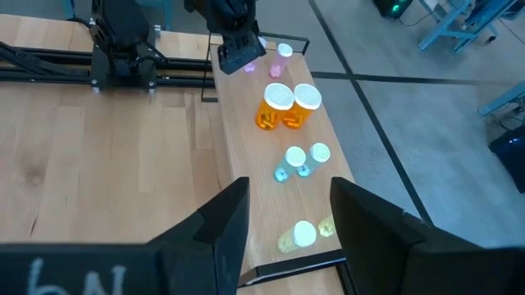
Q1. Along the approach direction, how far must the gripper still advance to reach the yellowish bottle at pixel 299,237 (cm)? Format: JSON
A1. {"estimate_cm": 14.1}

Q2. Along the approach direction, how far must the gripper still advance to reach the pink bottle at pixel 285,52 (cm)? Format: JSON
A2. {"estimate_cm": 39.2}

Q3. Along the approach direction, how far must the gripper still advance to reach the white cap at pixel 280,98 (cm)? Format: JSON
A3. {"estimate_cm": 29.3}

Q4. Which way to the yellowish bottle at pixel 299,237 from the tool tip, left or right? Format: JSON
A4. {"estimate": "right"}

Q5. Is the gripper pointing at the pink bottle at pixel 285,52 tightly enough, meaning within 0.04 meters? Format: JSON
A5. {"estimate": false}

